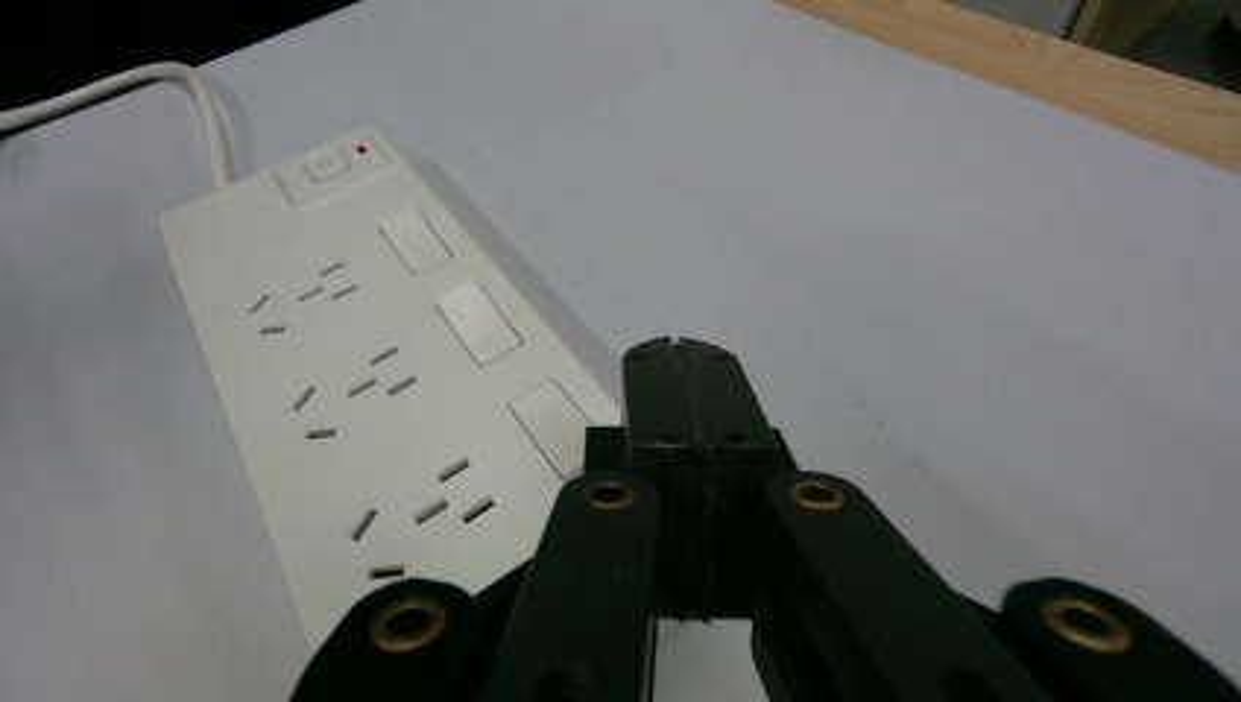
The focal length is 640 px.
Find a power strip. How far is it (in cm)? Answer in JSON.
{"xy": [411, 399], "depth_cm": 16.5}
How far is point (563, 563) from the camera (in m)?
0.060
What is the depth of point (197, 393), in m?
0.205
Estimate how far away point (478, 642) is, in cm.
5.6
